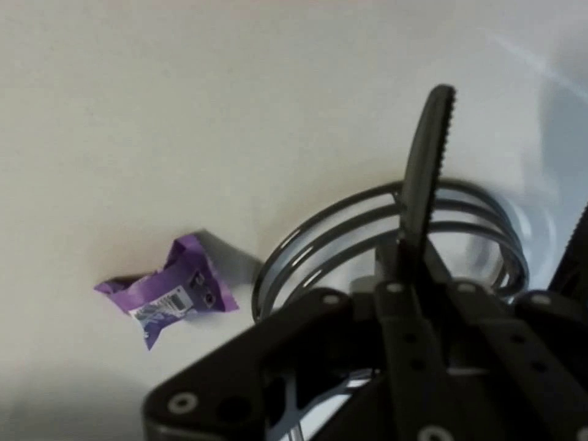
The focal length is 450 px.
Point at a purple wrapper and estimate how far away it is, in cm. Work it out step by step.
Location: (184, 290)
Edges: (132, 317), (215, 268)
Span in pixels = sqrt((215 - 132)^2 + (317 - 268)^2) = 96 px
Real span: about 4.5 cm
Depth = focal length * real span / span in pixels = 450 * 4.5 / 96 = 21.1 cm
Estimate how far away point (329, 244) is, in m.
0.24
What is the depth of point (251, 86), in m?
0.18
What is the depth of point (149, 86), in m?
0.17
